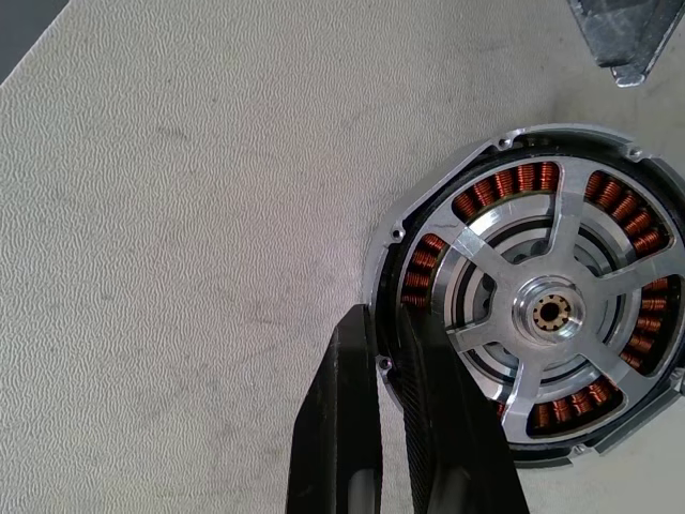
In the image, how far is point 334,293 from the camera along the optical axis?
0.131 metres

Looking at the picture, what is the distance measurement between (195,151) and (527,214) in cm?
8.9

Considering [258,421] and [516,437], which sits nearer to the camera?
[516,437]

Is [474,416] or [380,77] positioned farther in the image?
[380,77]

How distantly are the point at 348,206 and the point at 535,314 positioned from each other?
61mm

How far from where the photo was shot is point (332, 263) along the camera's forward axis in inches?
5.11

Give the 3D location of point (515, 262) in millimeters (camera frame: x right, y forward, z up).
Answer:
(40, 95, -1)

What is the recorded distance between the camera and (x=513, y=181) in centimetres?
9.4

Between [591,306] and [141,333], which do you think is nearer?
[591,306]

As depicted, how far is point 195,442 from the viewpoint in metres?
0.129

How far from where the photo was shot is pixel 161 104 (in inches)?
4.57

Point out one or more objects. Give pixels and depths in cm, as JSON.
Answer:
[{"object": "motor housing", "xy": [535, 321], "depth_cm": 9.4}]

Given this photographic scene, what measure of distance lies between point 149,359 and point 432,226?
0.294 feet

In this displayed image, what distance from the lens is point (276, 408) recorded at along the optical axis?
13.2cm

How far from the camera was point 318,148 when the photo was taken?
0.125 metres

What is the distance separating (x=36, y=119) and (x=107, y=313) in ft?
0.181

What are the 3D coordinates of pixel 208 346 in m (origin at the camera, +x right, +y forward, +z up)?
(-0.039, 0.126, -0.027)

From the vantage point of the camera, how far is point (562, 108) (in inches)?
5.38
